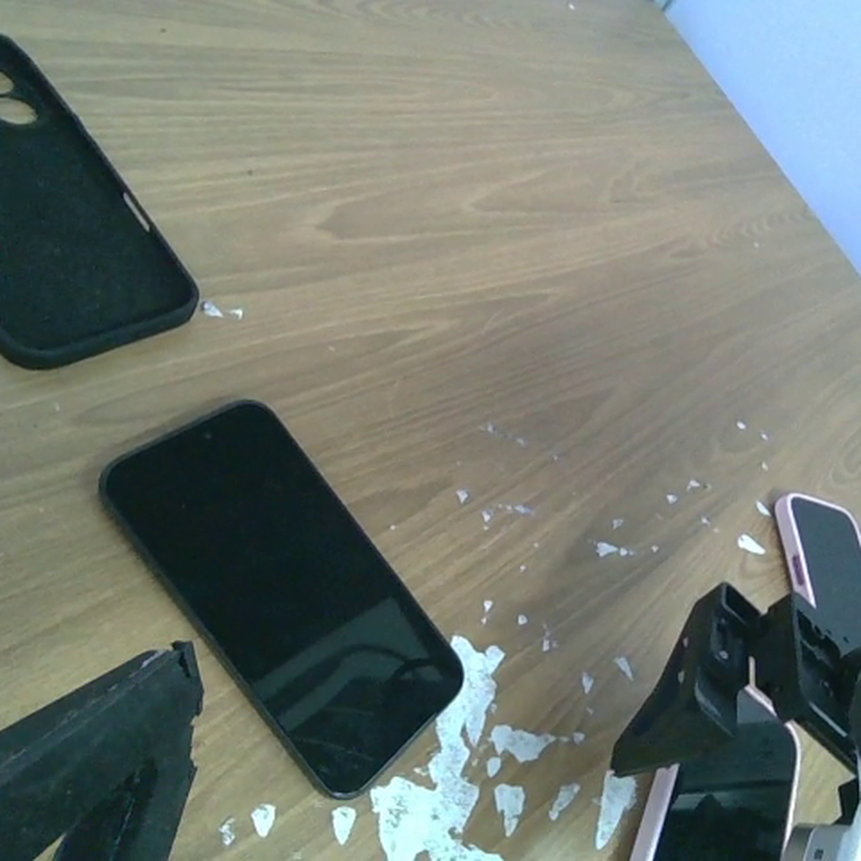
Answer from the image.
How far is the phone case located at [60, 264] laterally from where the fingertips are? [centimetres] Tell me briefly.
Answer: Around 18 cm to the left.
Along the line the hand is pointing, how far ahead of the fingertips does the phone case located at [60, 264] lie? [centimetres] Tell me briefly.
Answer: 20 cm more.
